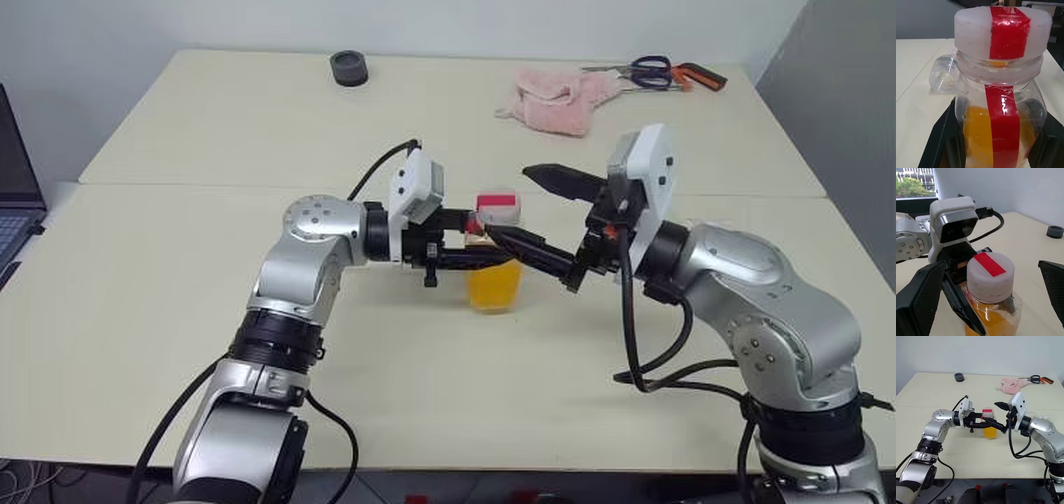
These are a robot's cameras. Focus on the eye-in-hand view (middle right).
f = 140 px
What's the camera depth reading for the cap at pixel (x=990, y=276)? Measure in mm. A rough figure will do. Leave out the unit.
103
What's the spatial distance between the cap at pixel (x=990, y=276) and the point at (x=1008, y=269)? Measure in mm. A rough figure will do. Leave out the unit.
16
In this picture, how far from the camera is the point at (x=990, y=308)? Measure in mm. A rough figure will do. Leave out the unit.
112
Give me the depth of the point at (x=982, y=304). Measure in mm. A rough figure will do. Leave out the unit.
113
